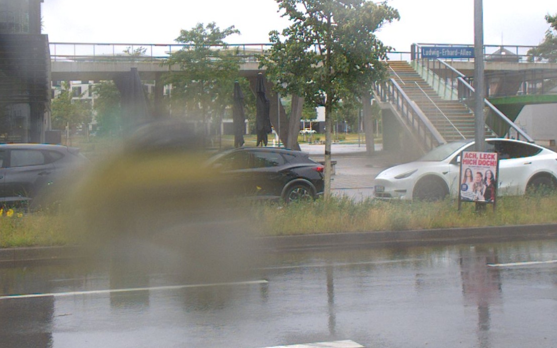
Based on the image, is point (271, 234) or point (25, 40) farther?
point (25, 40)

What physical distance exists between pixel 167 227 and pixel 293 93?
15.7 ft

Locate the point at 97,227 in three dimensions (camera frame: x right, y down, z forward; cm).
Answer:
(-296, 84, 1306)

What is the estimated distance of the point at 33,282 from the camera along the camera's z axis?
11.8 meters

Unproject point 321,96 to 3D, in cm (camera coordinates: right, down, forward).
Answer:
(86, -148, 1617)

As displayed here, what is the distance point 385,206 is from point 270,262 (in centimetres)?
396

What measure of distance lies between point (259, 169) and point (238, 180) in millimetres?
535

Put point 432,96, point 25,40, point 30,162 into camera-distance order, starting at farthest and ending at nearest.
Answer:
point 432,96, point 25,40, point 30,162

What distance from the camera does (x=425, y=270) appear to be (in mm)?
13954

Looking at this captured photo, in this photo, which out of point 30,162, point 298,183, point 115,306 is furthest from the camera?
point 298,183

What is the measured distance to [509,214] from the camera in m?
14.8

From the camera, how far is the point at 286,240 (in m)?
12.7

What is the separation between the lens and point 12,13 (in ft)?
104

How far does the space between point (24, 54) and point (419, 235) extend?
18449mm

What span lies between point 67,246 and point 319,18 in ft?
24.0

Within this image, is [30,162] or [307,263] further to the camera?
[30,162]

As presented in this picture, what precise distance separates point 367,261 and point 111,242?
433 cm

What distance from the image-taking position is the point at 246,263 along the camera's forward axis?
12768 mm

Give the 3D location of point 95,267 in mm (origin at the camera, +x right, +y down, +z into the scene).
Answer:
(-2711, 1331, 11883)

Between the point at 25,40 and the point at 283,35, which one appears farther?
the point at 25,40

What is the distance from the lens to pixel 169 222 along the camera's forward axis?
13841 millimetres

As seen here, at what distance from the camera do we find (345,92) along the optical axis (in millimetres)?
15175

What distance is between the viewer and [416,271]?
13810 millimetres
